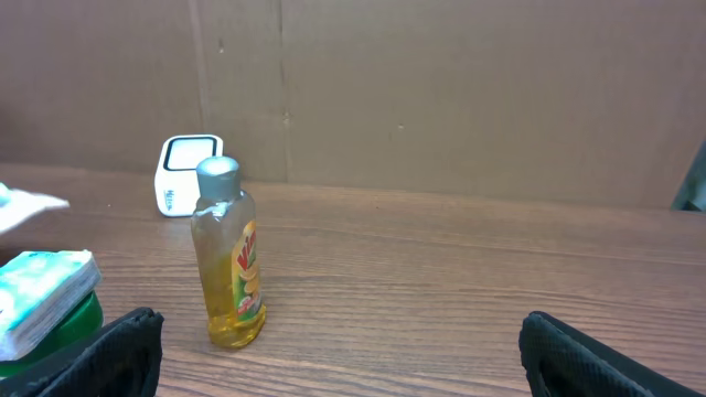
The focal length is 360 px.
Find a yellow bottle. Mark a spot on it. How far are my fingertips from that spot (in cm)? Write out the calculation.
Where the fingertips would meet: at (348, 328), depth ≈ 9.5 cm
Yellow bottle: at (224, 235), depth ≈ 27.5 cm
Ahead = object depth - fingertip depth = 27.5 - 9.5 = 18.0 cm
Right of the fingertips ≈ -9.6 cm
Down from the fingertips ≈ -0.5 cm
Straight-line distance = √(ahead² + right² + down²) = √(18.0² + (-9.6)² + (-0.5)²) = 20.4 cm
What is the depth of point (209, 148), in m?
0.55
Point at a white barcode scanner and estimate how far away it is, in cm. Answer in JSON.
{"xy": [188, 149], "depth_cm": 54.7}
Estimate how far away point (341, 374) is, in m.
0.29
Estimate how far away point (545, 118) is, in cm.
55.4
